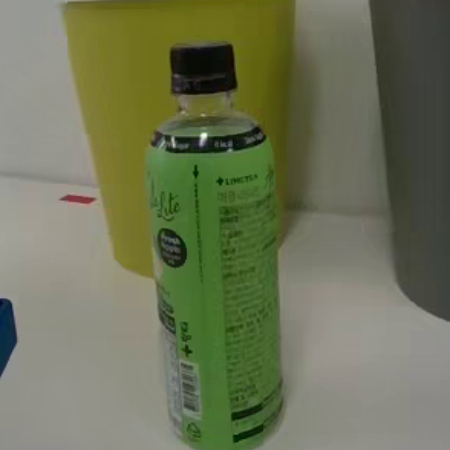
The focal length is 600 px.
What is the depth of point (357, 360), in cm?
37.4
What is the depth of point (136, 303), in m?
0.46
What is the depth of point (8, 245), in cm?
56.9
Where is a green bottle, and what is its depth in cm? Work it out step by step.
Position in the image: (208, 184)
Opposite edges: (154, 254), (276, 244)
Span in pixels = √((276 − 154)² + (254 − 244)²) = 122 px
Actual span ≈ 5.9 cm
Distance = focal length × actual span ÷ span in pixels = 600 × 5.9 ÷ 122 = 29.0 cm
